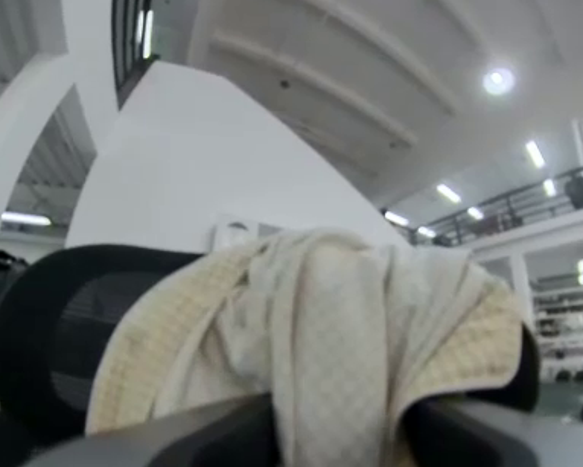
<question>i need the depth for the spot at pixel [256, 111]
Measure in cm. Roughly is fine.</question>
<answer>About 254 cm.</answer>
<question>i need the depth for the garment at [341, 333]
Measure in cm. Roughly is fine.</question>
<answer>About 8 cm.</answer>
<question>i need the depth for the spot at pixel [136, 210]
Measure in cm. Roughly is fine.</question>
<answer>About 168 cm.</answer>
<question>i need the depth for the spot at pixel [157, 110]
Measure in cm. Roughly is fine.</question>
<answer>About 205 cm.</answer>
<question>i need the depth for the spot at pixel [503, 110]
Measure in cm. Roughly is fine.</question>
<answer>About 359 cm.</answer>
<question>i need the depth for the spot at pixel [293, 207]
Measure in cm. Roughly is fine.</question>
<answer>About 225 cm.</answer>
